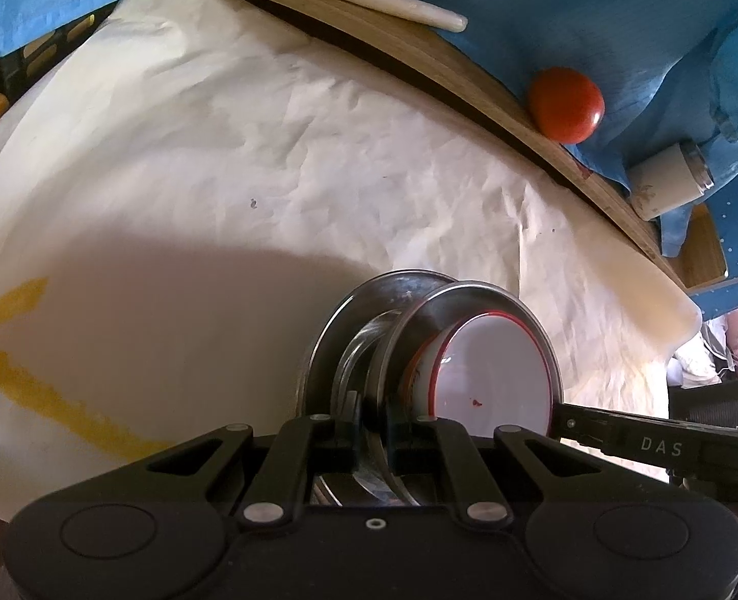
From the camera's point of view, which is nearer: pixel 496,497 or the white cup seen at 499,372?
Pixel 496,497
Pixel 297,266 or the wooden board seen at 474,82, which one's closer?
Pixel 297,266
How far is the tomato seen at 565,105 from me, looking through this camera? (Unit: m)
~0.256 m
Need to know the nearer one: pixel 228,3 or pixel 180,561.
Pixel 180,561
Which is the more distant of pixel 325,102 and pixel 143,162?
Pixel 325,102
What distance separates pixel 366,6 from the camera? (Unit: m)
~0.232 m
Please give distance of the wooden board seen at 474,82 from pixel 143,162. (Unit: m)
~0.252 m
How far is the white cup seen at 499,372 located from pixel 228,3? (Unit: m)
~0.325 m
